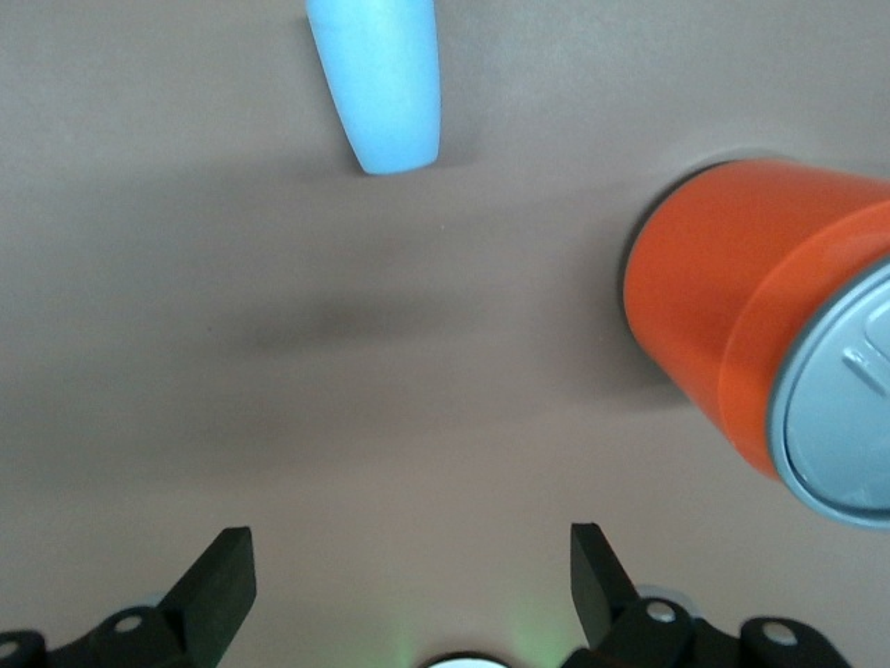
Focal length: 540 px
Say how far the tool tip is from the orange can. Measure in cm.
22.6cm
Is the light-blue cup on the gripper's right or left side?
left
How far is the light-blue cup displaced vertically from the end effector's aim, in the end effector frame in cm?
20.7cm up
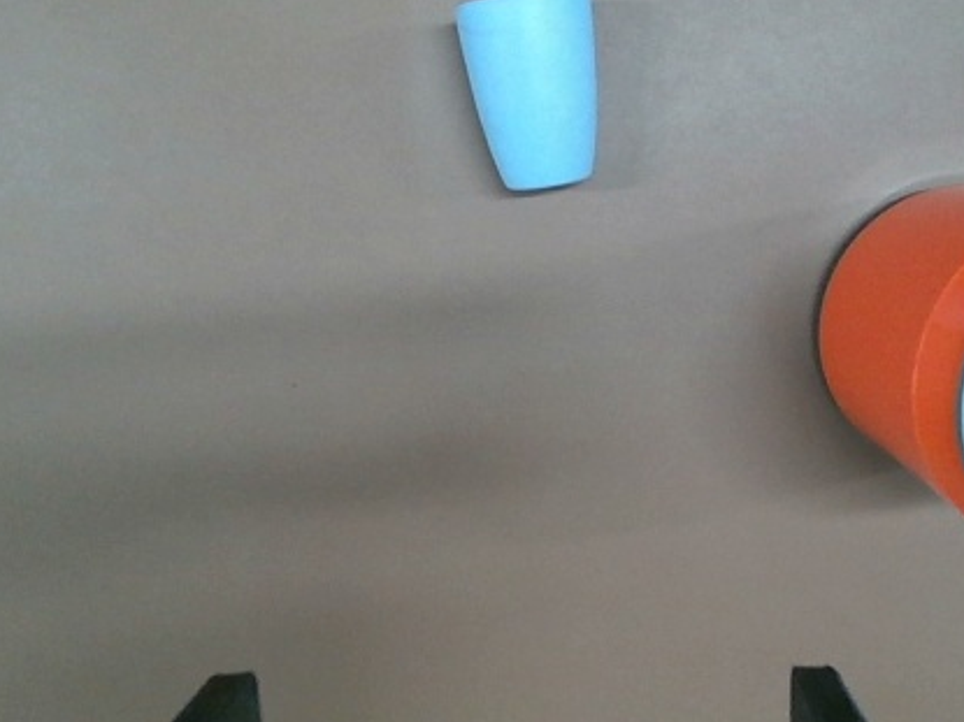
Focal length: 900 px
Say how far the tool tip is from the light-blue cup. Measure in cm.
39.6cm
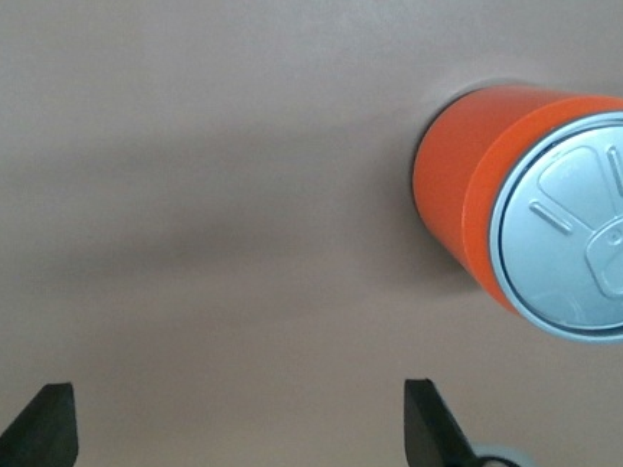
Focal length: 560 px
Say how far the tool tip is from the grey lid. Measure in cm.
32.3cm
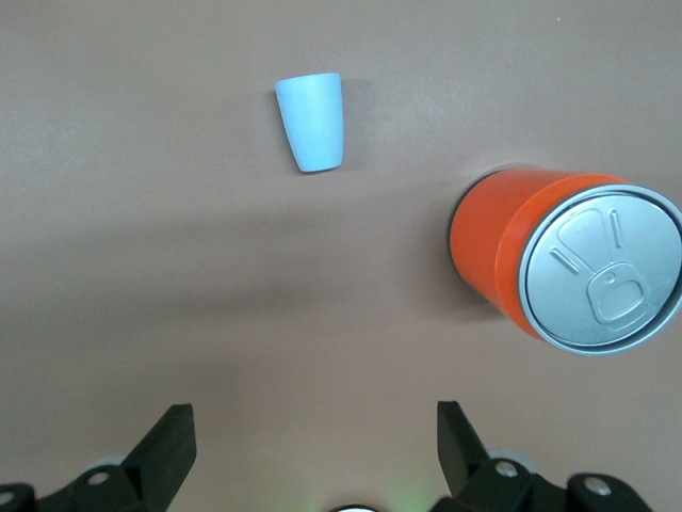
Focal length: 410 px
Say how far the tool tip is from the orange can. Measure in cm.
31.2cm
